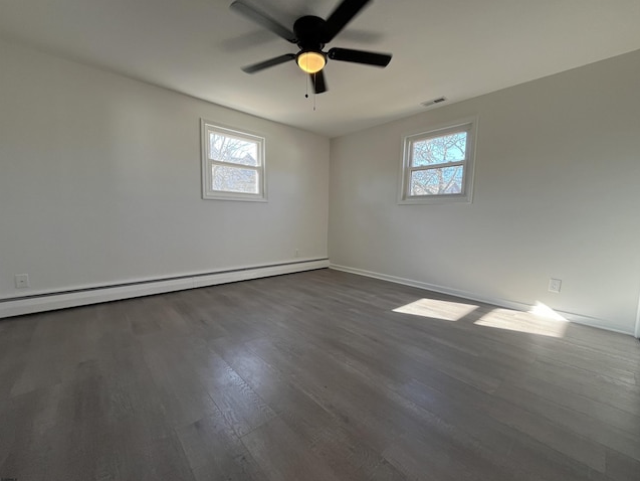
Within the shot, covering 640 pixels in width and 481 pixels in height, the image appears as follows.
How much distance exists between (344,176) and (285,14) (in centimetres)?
312

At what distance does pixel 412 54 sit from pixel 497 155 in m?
1.63

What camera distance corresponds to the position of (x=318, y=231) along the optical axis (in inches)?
204

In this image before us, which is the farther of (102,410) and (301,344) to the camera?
(301,344)

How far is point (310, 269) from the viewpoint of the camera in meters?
5.05

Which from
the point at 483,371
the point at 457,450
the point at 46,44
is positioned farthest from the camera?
the point at 46,44

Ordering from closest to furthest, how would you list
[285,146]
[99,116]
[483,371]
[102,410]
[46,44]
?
[102,410]
[483,371]
[46,44]
[99,116]
[285,146]

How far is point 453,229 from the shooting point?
137 inches

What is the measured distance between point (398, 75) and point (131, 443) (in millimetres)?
3633

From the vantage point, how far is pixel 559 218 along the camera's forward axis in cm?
268

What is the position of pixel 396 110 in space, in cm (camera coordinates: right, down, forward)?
(113, -193, 367)

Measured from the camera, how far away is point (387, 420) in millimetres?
1282

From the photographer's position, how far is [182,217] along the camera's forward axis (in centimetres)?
345

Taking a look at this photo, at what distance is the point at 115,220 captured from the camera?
2.95 m

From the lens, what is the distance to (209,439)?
1.15m

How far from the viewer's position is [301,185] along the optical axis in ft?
15.8

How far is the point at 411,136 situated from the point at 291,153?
2079mm

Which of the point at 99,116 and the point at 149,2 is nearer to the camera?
the point at 149,2

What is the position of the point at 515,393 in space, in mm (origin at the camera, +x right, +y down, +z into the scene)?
(1196, 932, 1512)

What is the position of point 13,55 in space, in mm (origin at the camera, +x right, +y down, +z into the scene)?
(-2908, -1753, 2369)

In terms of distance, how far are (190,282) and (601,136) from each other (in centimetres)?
498

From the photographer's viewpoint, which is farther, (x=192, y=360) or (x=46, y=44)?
(x=46, y=44)

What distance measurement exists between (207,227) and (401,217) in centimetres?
304
